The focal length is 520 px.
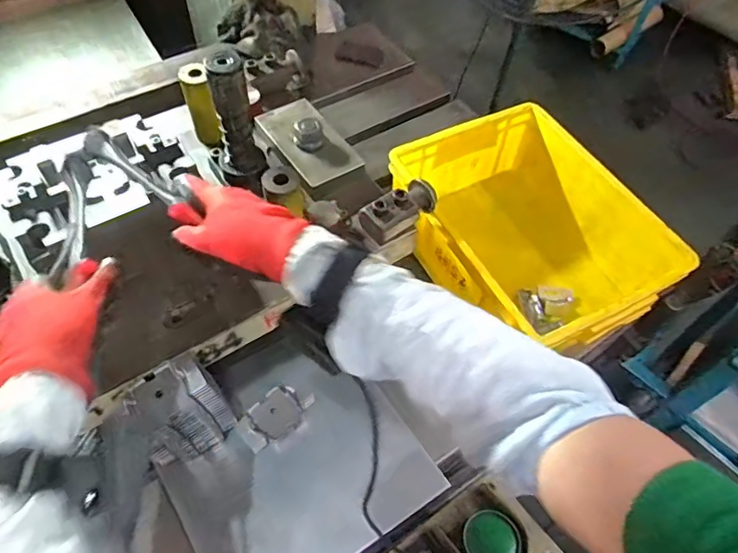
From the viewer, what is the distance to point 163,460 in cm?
57.6

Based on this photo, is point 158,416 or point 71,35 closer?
point 158,416

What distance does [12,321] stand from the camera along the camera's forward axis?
343 mm

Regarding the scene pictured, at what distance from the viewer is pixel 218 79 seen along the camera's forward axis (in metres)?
0.527

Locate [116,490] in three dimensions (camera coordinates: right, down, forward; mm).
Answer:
(-147, 124, 302)

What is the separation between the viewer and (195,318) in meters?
0.578

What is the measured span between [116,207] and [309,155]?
0.807ft

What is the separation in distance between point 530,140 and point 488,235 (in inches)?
6.76

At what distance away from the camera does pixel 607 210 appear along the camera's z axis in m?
0.736

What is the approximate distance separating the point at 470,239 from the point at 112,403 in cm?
56.2

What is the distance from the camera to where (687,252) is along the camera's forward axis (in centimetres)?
65.6

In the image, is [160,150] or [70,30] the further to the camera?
[70,30]

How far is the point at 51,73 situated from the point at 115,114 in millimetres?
340

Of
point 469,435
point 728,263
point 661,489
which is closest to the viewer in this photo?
point 661,489

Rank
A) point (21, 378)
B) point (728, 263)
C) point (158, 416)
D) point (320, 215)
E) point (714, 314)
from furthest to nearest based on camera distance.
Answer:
point (714, 314), point (728, 263), point (320, 215), point (158, 416), point (21, 378)

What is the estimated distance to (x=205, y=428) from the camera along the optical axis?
0.549 m

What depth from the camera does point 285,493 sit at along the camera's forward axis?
59.3 cm

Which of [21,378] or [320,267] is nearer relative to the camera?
[21,378]

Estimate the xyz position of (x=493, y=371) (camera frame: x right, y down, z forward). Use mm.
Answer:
(82, 62, 343)

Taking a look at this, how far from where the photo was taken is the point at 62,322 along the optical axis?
34.5 cm

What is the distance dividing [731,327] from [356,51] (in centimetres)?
91.5

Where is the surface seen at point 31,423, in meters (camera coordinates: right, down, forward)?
(-0.189, 0.083, 0.292)

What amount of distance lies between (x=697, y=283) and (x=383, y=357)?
78.6 centimetres
